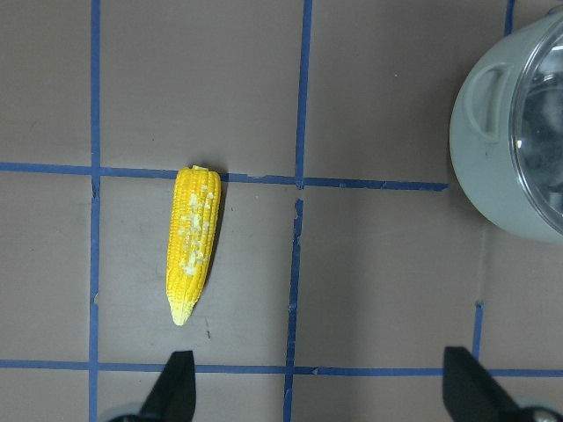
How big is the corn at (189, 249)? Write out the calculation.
True span ≈ 18.3 cm
Opposite edges: (181, 324), (199, 167)
Span in the image = √((199 − 181)² + (324 − 167)²) = 158 px
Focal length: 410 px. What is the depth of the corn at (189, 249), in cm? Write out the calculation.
Depth = focal length × true span / span in the image = 410 × 18.3 / 158 = 47.5 cm
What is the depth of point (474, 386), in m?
0.121
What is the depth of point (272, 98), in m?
0.479
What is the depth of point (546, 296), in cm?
52.3
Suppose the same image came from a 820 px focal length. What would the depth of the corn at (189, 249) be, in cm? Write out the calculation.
Depth = focal length × true span / span in the image = 820 × 18.3 / 158 = 95.0 cm
